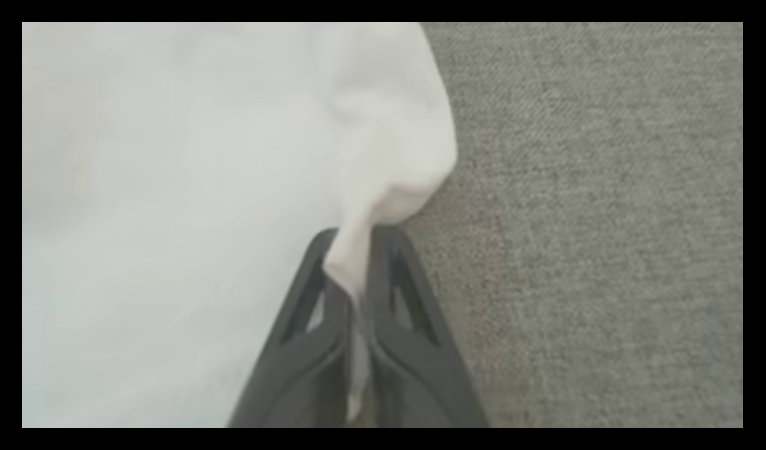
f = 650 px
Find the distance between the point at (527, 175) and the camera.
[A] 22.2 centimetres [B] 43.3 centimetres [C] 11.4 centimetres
C
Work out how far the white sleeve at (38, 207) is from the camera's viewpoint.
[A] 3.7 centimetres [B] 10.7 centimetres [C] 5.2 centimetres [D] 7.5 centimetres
B
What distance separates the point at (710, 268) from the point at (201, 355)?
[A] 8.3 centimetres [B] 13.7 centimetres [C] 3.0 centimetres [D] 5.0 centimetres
A
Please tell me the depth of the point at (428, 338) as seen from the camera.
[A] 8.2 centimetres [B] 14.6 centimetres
A
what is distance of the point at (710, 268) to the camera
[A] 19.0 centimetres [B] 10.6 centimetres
B
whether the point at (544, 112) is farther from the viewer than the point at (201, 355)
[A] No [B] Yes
B
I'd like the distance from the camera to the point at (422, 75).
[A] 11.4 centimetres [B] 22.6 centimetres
A
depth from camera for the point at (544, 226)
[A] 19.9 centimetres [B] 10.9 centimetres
B
